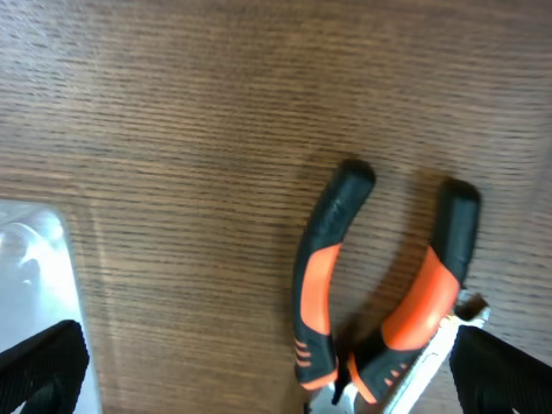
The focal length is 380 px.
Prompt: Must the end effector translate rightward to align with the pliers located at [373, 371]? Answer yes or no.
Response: yes

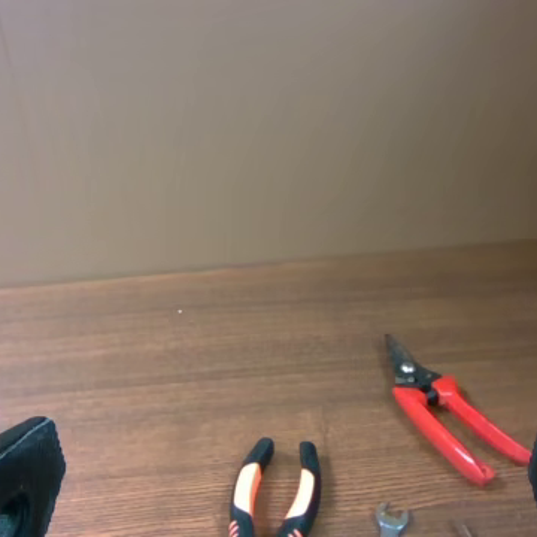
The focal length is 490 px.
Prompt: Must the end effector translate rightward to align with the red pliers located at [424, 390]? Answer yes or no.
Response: yes

